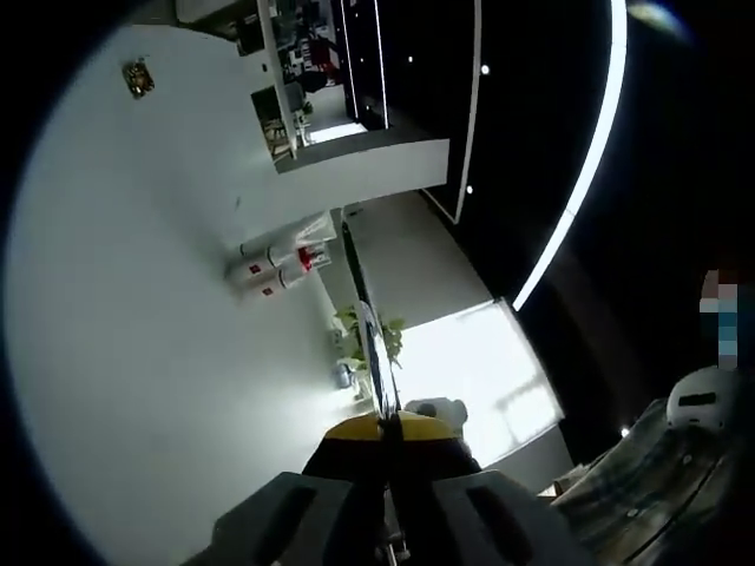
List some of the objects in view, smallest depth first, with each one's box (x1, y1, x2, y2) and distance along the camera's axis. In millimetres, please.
- white bottle: [226, 245, 296, 284]; 332 mm
- white bottle: [247, 261, 309, 297]; 370 mm
- green potted plant: [336, 305, 405, 371]; 1278 mm

